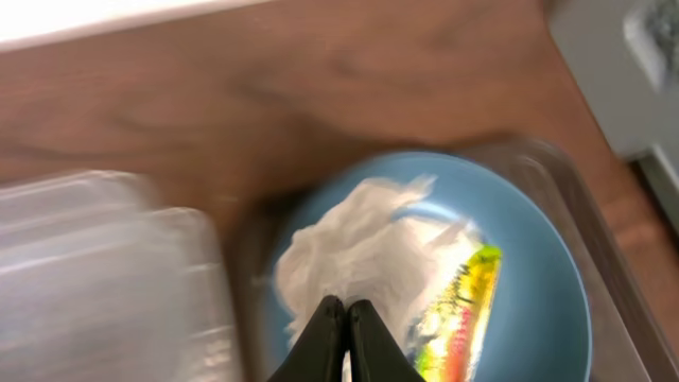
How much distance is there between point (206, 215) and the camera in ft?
0.875

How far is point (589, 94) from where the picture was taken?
328 mm

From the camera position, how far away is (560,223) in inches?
11.30

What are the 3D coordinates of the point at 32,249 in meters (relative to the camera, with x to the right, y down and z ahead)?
(-0.224, 0.042, 0.247)

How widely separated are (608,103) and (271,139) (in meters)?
0.307

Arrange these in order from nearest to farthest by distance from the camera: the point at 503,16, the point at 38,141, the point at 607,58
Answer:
the point at 38,141 → the point at 607,58 → the point at 503,16

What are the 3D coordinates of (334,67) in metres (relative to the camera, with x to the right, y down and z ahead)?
(-0.007, -0.116, 0.321)

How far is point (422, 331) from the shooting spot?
0.742 ft

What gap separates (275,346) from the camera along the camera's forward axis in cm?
24.0

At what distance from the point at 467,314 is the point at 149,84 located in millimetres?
317

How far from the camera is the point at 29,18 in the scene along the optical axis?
29.6cm

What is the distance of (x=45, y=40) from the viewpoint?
30.6cm

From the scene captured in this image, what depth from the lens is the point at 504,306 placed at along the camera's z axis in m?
0.256

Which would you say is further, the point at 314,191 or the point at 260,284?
the point at 314,191

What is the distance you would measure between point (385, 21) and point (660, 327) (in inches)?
13.79

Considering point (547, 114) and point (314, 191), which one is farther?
point (547, 114)

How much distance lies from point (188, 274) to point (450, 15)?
0.344 metres
